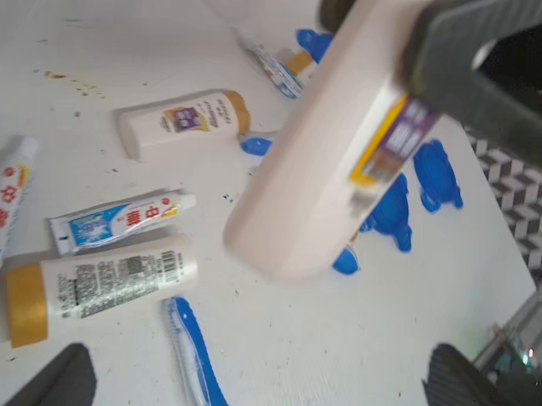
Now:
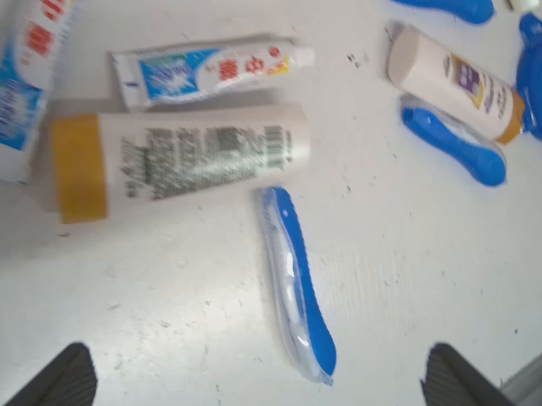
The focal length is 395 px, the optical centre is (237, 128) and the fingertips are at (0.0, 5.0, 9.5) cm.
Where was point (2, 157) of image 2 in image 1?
out of view
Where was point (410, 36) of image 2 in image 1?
[262, 175]
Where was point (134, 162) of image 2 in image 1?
[67, 291]
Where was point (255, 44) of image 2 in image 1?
[152, 198]
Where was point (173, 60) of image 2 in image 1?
[93, 217]
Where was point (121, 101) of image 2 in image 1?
[56, 251]
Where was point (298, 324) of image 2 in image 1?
out of view
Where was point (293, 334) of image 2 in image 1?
out of view
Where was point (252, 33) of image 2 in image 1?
[150, 191]
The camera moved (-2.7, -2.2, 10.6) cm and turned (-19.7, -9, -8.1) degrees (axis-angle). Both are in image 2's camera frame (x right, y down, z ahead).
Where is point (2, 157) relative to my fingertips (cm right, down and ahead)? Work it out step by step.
In image 1: out of view, so can't triangulate
Estimated depth: about 16.4 cm
Right of the camera = (x - centre x) * depth / focal length = (2 - 237) * 16.4 / 395 = -9.8 cm
Down from the camera = (y - centre y) * depth / focal length = (157 - 128) * 16.4 / 395 = 1.2 cm
Offset = (right, down, depth) - fingertips = (-9.8, 1.2, 16.4) - (0.0, 5.0, 9.5) = (-9.8, -3.8, 6.9) cm
Is that point where the fingertips would close? no
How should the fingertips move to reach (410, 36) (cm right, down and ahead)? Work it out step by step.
In image 1: (262, 175)
Lens distortion: small
Without the rotation = (262, 175) rotated by (19.7, 9, 8.1) degrees = (330, 45)
Parallax in x = 330 - 410 = -80 px
Pixels from centre = 330 - 237 = 93 px
Depth = (focal length * move right - pixels from centre * move ahead) / parallax = (395 * (-2.7) - 93 * 10.6) / (-80) = (-1066.5 - 985.8) / (-80) = -2052.3 / (-80) = 25.7 cm
Right of the camera: about 11.3 cm
Down from the camera: about -5.7 cm
Offset = (right, down, depth) - fingertips = (11.3, -5.7, 25.7) - (0.0, 5.0, 9.5) = (11.3, -10.7, 16.2) cm
Is that point where the fingertips would close? no
